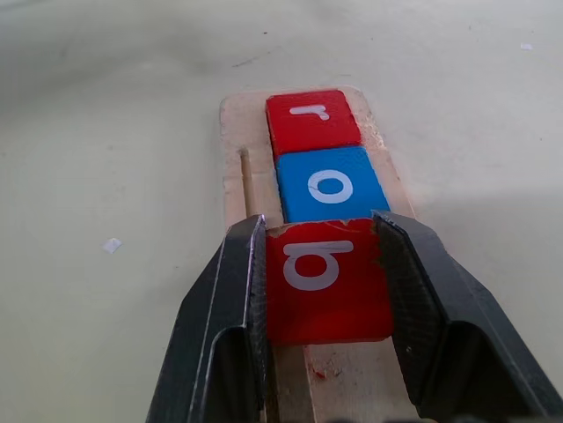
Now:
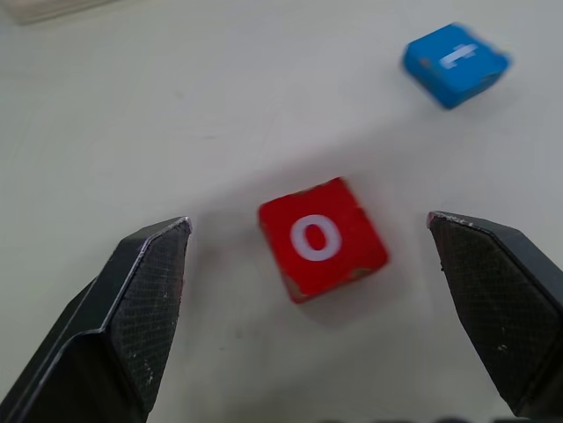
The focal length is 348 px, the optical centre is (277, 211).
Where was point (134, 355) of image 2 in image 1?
on the gripper
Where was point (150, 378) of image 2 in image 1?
on the gripper
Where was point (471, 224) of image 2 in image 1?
on the gripper
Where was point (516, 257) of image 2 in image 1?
on the gripper
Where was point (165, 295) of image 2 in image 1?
on the gripper
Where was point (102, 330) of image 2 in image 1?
on the gripper
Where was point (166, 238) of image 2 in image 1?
on the gripper
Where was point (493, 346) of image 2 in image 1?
on the gripper
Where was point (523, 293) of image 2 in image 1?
on the gripper
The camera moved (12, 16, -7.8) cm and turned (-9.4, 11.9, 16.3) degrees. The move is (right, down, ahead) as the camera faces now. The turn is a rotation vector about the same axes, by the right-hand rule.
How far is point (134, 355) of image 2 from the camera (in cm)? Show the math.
Match in image 1: it moves with the camera, so can't triangulate
Estimated depth ≈ 6.3 cm
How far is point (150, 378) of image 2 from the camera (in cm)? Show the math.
Match in image 1: it moves with the camera, so can't triangulate
Estimated depth ≈ 6.9 cm
